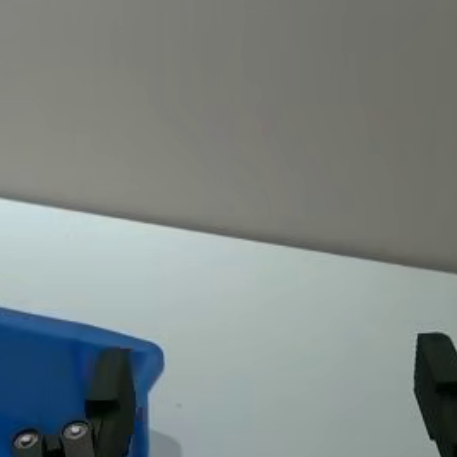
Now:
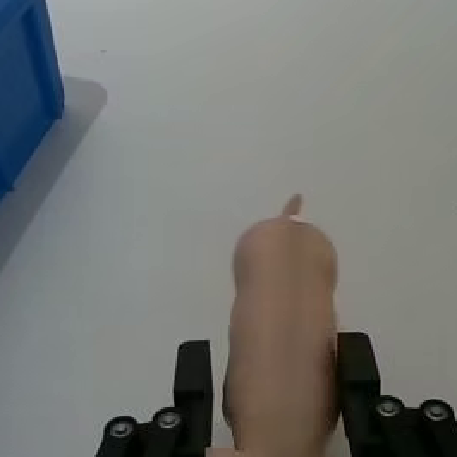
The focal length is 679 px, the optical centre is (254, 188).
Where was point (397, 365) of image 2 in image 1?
out of view
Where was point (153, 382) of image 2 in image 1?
out of view
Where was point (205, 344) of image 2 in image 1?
out of view
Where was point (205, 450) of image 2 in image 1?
out of view
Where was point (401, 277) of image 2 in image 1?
out of view
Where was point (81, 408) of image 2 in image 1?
out of view
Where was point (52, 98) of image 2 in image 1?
out of view
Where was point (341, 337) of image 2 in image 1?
out of view
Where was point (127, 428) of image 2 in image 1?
on the gripper
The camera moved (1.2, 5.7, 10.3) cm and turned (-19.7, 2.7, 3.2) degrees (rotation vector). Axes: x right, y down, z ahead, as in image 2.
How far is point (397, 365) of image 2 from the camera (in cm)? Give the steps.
In image 1: out of view, so can't triangulate
Estimated depth ≈ 21.2 cm
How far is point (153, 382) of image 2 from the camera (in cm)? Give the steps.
In image 1: out of view, so can't triangulate
Estimated depth ≈ 20.7 cm
